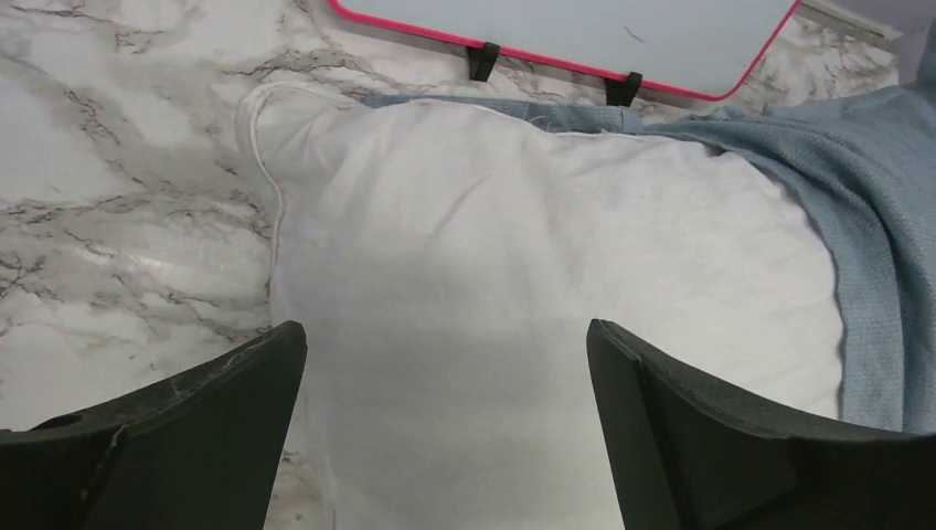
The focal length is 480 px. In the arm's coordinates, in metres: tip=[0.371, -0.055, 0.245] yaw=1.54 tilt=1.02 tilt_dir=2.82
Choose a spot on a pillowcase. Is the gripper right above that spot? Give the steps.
Pillowcase: at (884, 199)
Spot straight below the gripper: (396, 325)
Offset right in the image ≈ 0.262 m
Offset up in the image ≈ 0.069 m
Image right, in the arm's axes = (cos(yaw), sin(yaw)) = (cos(1.54), sin(1.54)) = (0.031, 1.000)
Image up, in the arm's axes = (-sin(yaw), cos(yaw)) = (-1.000, 0.031)
Move = offset right × image right + offset up × image up = 0.262 × (0.031, 1.000) + 0.069 × (-1.000, 0.031) = (-0.061, 0.264) m
Goal = tip + move = (0.371, -0.055) + (-0.061, 0.264) = (0.310, 0.209) m
Length of the move = √((-0.061)² + 0.264²) = 0.271 m
Lined up (within 0.02 m)? 0.271 ≥ 0.02, so no
